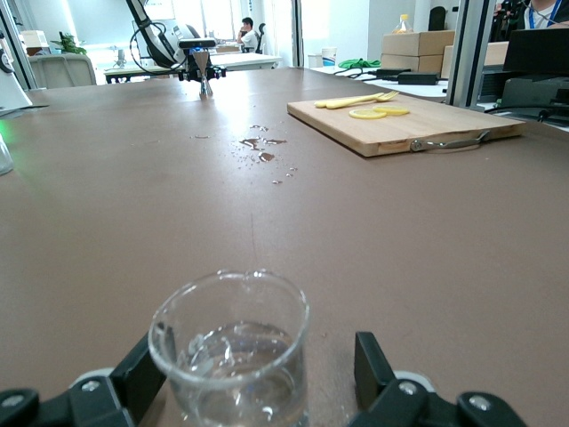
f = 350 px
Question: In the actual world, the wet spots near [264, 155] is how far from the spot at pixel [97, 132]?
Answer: 37.4 cm

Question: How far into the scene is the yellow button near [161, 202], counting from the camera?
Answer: Not in this picture

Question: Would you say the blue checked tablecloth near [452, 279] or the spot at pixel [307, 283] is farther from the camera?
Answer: Not in this picture

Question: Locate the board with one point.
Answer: [418, 124]

